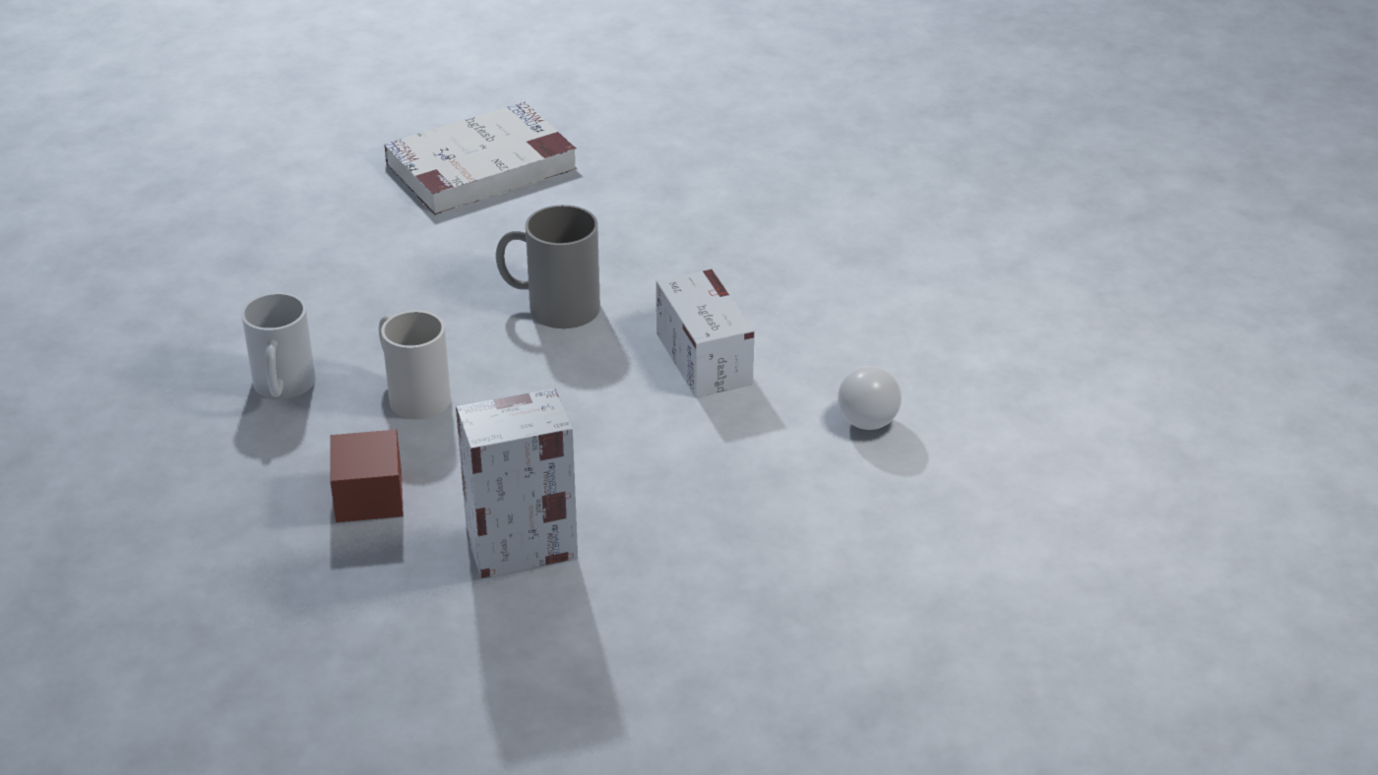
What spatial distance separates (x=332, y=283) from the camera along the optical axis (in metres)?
2.29

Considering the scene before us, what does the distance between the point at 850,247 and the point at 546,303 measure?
0.39 m

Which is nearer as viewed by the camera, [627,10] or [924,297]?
[924,297]

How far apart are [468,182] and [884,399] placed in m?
0.65

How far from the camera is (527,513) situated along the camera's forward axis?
187.5 cm

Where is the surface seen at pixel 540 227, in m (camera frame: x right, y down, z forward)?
(-0.165, -0.178, 2.223)

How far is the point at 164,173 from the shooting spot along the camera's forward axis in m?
2.48

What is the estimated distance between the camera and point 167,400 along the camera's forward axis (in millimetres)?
2122

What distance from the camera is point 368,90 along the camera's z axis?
8.669ft

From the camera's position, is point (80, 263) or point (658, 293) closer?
point (658, 293)

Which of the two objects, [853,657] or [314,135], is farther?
[314,135]

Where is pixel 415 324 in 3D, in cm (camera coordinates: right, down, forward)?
(-28.8, -6.7, 209.8)

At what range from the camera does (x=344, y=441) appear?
78.12 inches

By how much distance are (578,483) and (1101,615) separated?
53.4cm

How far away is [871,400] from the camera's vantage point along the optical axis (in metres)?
2.04

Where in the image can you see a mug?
(415, 363)

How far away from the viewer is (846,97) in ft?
8.64

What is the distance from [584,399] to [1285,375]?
762 millimetres
